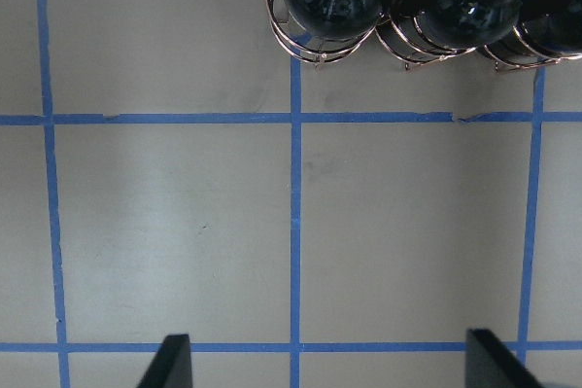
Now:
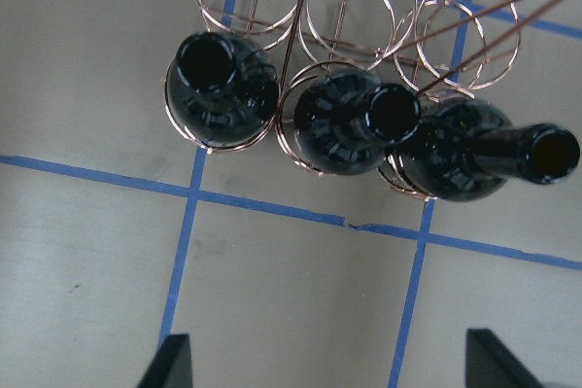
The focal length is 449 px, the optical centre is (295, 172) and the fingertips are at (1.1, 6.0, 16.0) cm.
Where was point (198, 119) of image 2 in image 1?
[318, 15]
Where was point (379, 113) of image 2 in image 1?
out of view
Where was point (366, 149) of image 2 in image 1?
[502, 6]
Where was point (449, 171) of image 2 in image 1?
out of view
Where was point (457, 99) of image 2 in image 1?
out of view
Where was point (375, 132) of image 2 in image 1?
out of view
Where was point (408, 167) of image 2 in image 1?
[533, 32]
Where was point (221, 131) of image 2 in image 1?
[340, 25]
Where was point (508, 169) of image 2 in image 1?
out of view
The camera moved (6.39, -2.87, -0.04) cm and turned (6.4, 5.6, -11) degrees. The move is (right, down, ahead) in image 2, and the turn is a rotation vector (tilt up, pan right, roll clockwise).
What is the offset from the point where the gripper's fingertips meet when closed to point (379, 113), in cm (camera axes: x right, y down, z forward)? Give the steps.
Match in image 1: out of view, so can't triangulate
Estimated depth ≈ 20.0 cm
Right of the camera = (x − centre x) × depth ÷ focal length = (379 − 295) × 20.0 ÷ 449 = 3.7 cm
Down from the camera = (y − centre y) × depth ÷ focal length = (113 − 172) × 20.0 ÷ 449 = -2.6 cm
From the fingertips = (right, down, depth) − fingertips = (3.7, -2.6, 20.0) − (1.1, 6.0, 16.0) = (2.6, -8.6, 4.0) cm
Would the fingertips close on that exact spot? no
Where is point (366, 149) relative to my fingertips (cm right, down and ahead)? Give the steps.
Match in image 1: (502, 6)
Lens distortion: small
Without the rotation = (502, 6) rotated by (-6.4, -5.6, 11) degrees = (467, 101)
Parallax in x = 467 − 366 = 101 px
Pixels from centre = 467 − 295 = 172 px
Depth = (focal length × move right − pixels from centre × move ahead) ÷ parallax = (449 × 6.39 − 172 × (-0.04)) ÷ 101 = (2869.11 − (-6.88)) ÷ 101 = 2875.99 ÷ 101 = 28.5 cm
Right of the camera = (x − centre x) × depth ÷ focal length = (366 − 295) × 28.5 ÷ 449 = 4.5 cm
Down from the camera = (y − centre y) × depth ÷ focal length = (149 − 172) × 28.5 ÷ 449 = -1.5 cm
From the fingertips = (right, down, depth) − fingertips = (4.5, -1.5, 28.5) − (1.1, 6.0, 16.0) = (3.4, -7.5, 12.5) cm
Would the fingertips close on that exact spot? no
